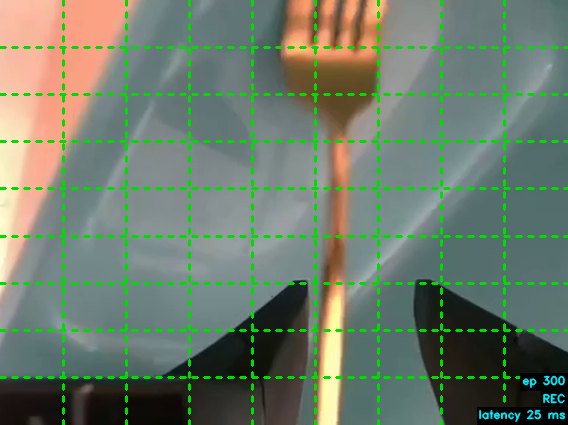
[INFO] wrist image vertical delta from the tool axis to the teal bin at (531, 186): 2 cm up
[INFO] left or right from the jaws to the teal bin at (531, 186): right
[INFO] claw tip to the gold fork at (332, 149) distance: 5 cm
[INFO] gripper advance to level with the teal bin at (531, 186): 4 cm
